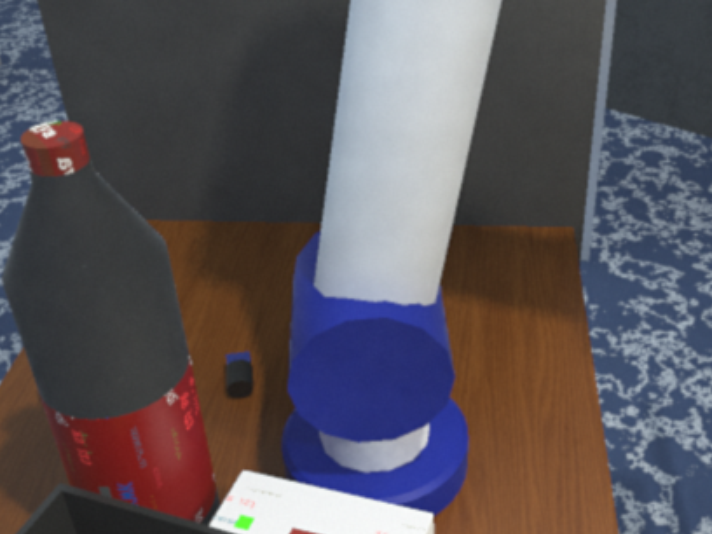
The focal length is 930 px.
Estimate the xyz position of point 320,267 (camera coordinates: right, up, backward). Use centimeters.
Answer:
(-2.2, -0.1, -58.7)

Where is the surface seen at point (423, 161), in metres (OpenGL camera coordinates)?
(0.037, 0.058, -0.513)

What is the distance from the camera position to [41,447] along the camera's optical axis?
0.742m

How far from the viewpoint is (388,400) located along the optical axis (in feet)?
1.937

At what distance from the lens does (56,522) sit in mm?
544

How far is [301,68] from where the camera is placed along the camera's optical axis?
35.06 inches

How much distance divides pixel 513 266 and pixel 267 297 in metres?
0.240

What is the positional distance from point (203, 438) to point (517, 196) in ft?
1.521

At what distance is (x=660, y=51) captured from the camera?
2.670 meters

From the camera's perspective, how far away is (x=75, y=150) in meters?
0.481

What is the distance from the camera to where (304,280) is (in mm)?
623

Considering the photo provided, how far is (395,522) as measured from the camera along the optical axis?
1.847ft

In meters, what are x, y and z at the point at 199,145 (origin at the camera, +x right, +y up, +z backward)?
(-0.156, 0.122, -0.952)

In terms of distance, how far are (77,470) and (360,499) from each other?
0.170 meters

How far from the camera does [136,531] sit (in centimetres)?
53.7

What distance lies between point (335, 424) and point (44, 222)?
0.222m
